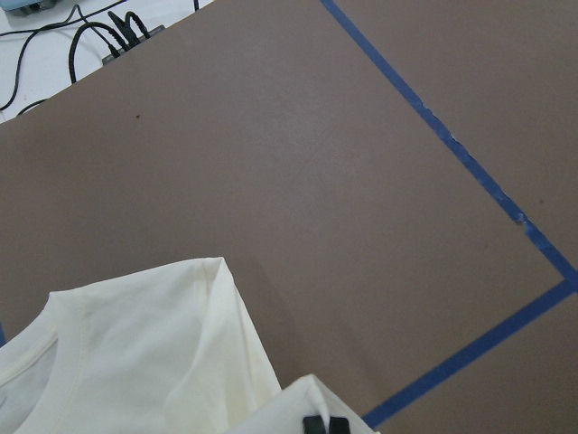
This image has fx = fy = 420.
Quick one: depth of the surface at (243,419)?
Close to 29.2 cm.
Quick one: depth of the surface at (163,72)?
Close to 41.3 cm.
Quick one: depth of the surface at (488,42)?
Close to 36.7 cm.
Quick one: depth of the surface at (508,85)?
Close to 35.0 cm.
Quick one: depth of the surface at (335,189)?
Close to 34.2 cm.
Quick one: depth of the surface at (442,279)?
Close to 30.4 cm.
